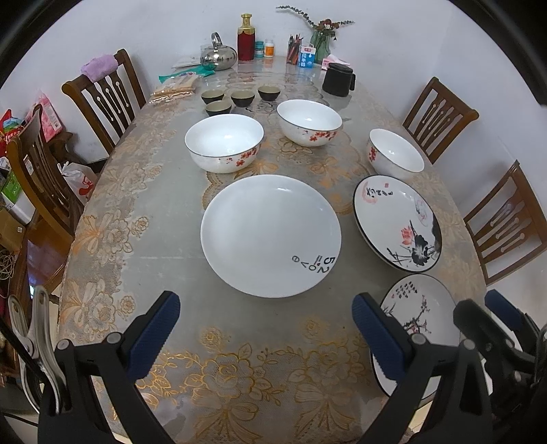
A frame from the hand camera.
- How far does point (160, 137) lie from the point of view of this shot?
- around 0.392 metres
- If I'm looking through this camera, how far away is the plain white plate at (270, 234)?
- around 0.286 metres
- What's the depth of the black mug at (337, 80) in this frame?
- around 0.501 metres
